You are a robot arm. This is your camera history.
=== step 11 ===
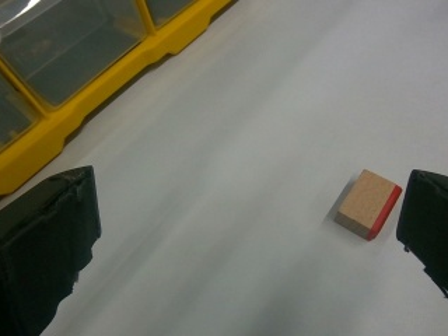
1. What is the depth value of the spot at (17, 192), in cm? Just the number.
23.2
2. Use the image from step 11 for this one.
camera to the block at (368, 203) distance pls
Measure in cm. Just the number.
17.6
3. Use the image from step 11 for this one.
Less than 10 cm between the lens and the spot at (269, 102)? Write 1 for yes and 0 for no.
0
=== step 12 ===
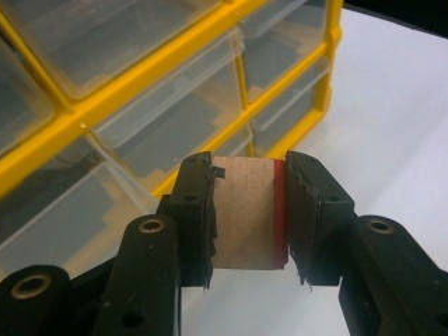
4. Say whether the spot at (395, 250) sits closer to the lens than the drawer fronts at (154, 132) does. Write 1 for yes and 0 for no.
1
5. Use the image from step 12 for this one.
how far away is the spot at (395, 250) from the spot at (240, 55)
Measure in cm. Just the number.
19.5
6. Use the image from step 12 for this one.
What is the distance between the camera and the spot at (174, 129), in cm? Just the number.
22.1
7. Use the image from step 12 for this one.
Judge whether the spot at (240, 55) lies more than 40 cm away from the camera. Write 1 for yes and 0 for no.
0
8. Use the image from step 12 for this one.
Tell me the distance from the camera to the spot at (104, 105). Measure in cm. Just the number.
16.7
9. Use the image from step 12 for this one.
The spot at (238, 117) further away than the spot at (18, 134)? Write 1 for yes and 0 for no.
1
